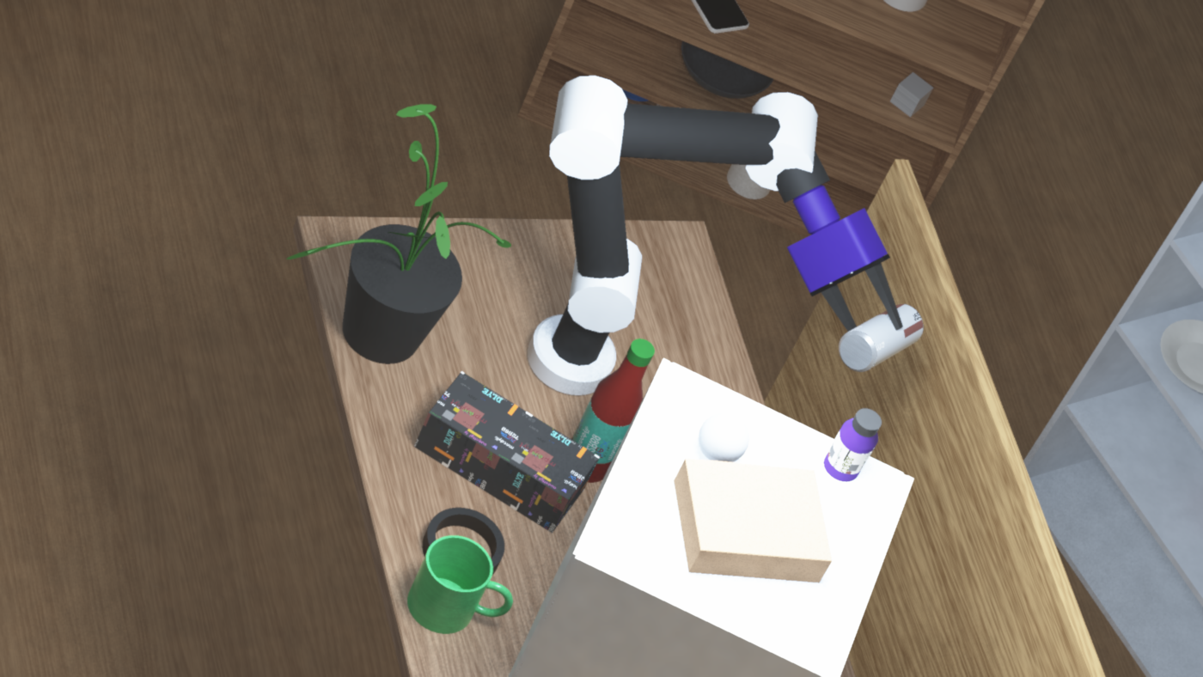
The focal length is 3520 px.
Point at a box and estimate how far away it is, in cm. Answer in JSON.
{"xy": [752, 521], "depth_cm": 378.4}
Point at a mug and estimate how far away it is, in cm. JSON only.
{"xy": [454, 586], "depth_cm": 419.6}
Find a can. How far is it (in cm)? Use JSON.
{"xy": [879, 338], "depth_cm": 433.4}
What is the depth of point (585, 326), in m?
4.36
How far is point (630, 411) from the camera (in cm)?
426.9
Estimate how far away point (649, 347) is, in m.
4.22
